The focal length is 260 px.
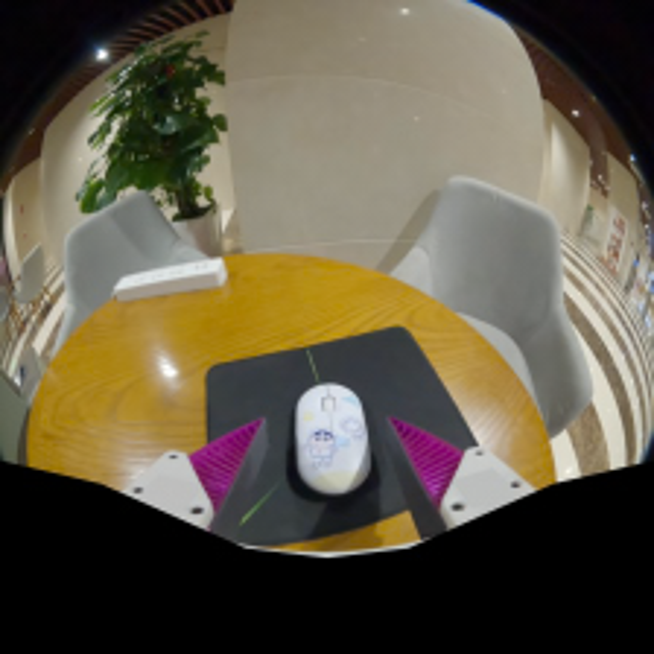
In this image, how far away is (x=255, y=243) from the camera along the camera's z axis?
0.828 metres

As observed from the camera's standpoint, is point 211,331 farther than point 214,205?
No

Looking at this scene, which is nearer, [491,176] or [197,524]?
[197,524]

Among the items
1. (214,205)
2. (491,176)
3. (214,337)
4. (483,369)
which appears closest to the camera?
(483,369)

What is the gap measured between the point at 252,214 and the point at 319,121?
1.231 ft

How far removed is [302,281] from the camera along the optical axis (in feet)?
1.289

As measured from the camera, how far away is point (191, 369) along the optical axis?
0.889 ft

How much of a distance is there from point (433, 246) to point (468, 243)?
134mm

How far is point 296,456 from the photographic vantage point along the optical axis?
19.4 cm

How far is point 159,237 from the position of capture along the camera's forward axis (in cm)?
81.4

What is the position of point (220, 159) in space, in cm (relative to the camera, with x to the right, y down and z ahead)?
(-121.5, -189.5, 224.5)

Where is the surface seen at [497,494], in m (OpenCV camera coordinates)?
(0.062, 0.062, 0.060)

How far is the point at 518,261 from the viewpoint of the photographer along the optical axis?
66.7cm

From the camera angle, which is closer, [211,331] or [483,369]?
[483,369]

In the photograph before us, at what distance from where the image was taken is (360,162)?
2.259ft

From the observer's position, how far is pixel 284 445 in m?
0.211

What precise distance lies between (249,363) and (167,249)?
85.1cm

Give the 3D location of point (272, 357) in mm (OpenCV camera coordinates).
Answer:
(-62, 36, 284)

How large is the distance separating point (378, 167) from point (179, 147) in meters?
0.919

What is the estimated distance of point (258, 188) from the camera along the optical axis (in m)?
0.696

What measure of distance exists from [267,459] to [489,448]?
21.5 centimetres

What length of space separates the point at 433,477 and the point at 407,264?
2.222 feet

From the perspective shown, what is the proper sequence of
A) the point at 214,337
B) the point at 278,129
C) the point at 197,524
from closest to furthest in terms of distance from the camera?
1. the point at 197,524
2. the point at 214,337
3. the point at 278,129
